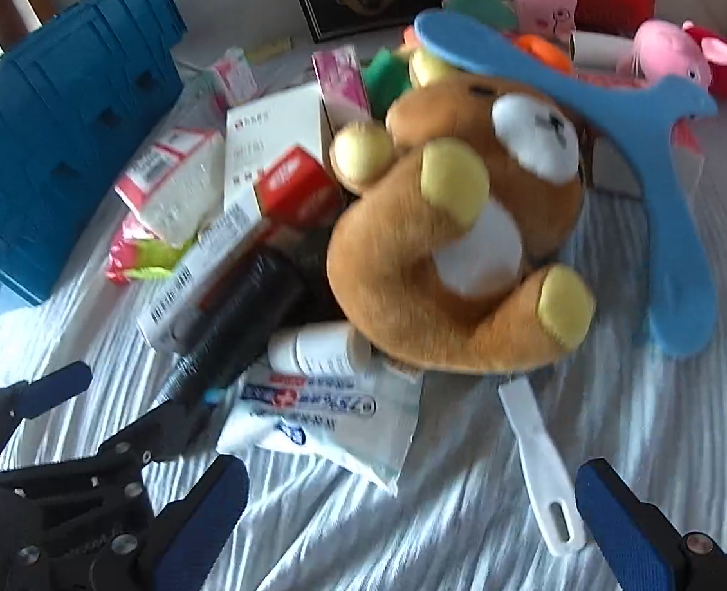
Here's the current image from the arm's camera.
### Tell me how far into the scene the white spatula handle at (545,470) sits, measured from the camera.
The depth is 16.8 cm.

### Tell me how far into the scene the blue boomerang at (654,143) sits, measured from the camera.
The depth is 18.6 cm.

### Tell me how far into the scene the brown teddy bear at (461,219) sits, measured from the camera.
The depth is 13.8 cm.

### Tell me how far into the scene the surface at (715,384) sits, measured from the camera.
The depth is 15.9 cm.

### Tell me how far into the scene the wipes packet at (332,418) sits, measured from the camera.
The depth is 18.8 cm.

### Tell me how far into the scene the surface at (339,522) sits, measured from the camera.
The depth is 18.5 cm.

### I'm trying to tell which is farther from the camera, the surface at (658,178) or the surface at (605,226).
The surface at (605,226) is the farther one.

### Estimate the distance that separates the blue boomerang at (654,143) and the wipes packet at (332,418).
The distance is about 25.3 cm.

